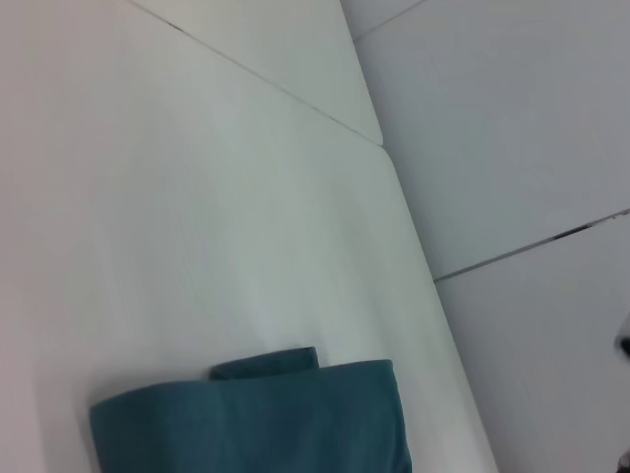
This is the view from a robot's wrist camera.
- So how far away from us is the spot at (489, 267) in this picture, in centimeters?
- ~91.6 centimeters
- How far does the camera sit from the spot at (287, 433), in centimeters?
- ~39.2 centimeters
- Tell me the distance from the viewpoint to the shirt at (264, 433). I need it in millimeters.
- ~374 millimeters
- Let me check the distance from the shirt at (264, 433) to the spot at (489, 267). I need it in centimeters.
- ~60.7 centimeters
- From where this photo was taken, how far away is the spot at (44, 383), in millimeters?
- ~313 millimeters
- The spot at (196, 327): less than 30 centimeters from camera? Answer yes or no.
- no
